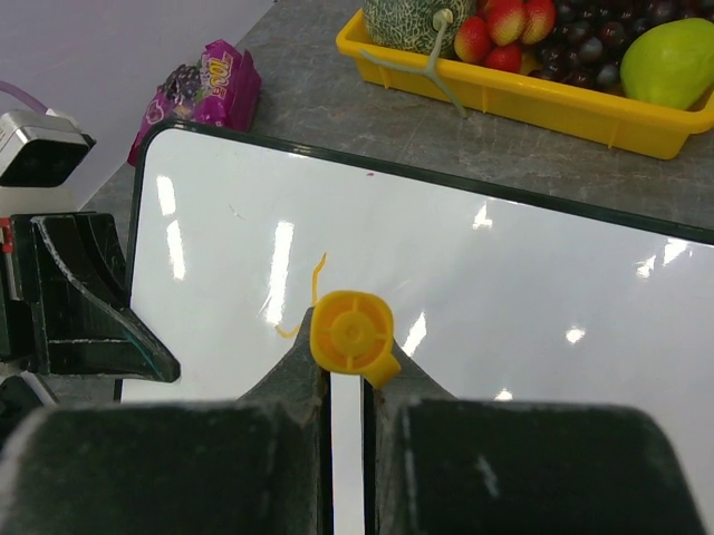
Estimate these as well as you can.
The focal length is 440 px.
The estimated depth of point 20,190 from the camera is 263 millimeters.
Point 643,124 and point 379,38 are 268 millimeters apart.
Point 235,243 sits 239 millimeters from the camera.
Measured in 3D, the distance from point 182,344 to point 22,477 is 247 millimeters.
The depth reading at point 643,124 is 346 millimeters.
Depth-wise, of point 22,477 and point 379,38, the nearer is point 22,477.
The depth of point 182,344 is 261 millimeters.
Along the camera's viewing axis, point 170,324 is 262 millimeters out.
